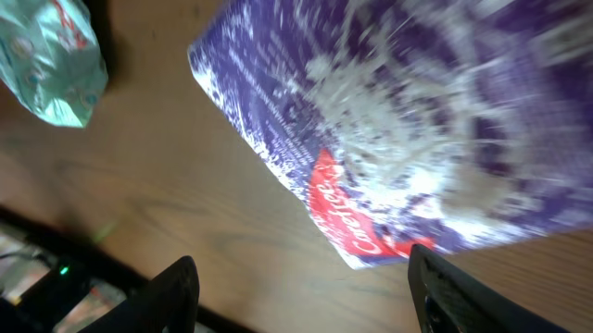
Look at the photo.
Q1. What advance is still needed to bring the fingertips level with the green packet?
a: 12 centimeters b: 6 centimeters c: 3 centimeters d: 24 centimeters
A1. a

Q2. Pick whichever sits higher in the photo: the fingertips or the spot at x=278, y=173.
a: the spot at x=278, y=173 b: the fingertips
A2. a

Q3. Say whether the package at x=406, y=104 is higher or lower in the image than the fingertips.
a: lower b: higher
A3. b

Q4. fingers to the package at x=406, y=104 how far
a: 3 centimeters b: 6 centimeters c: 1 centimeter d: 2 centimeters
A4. b

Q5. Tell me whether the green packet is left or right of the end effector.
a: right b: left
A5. b

